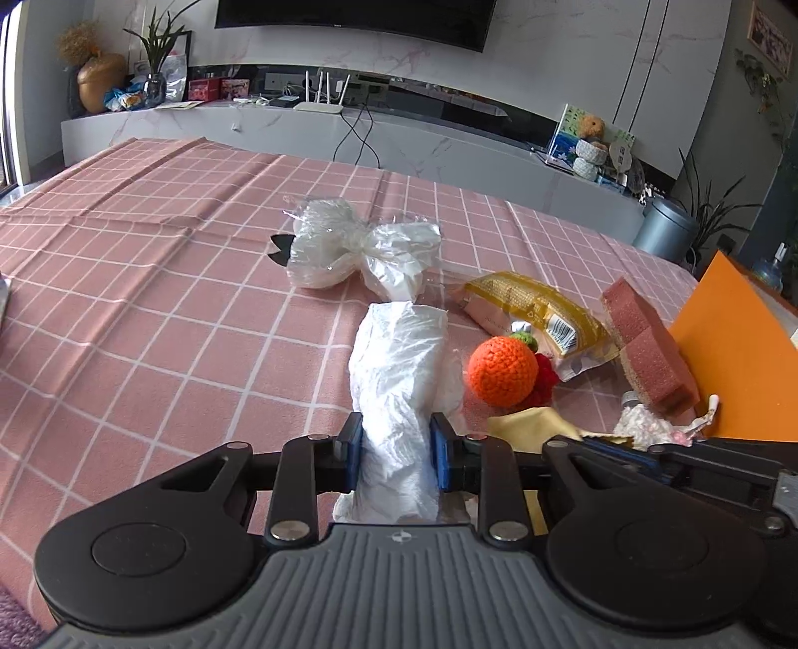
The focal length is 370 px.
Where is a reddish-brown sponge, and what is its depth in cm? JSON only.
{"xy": [658, 373], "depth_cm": 21.6}
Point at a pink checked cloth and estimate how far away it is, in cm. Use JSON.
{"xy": [156, 339], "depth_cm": 20.7}
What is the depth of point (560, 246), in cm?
44.6
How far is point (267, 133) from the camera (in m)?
1.33
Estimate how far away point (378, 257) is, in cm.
24.8
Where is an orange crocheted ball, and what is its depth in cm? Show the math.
Position in the image: (502, 368)
Edges: (474, 352), (531, 391)
Span in the image = √((531 − 474)² + (391 − 352)²) = 69 px
Physical span ≈ 4.2 cm
Depth = focal length × physical span / span in the image = 370 × 4.2 / 69 = 22.5 cm
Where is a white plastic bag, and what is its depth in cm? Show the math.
Position in the image: (333, 244)
Edges: (295, 238), (435, 260)
Span in the image = √((435 − 295)² + (260 − 238)²) = 142 px
Physical span ≈ 9.7 cm
Depth = focal length × physical span / span in the image = 370 × 9.7 / 142 = 25.3 cm
